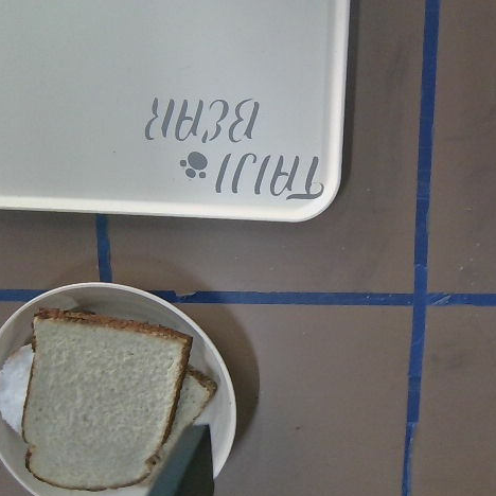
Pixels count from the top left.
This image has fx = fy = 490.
the plate at (119, 301) ahead of fingertips along the gripper's axis - 21 centimetres
the plate at (119, 301) lateral side relative to the gripper - Left
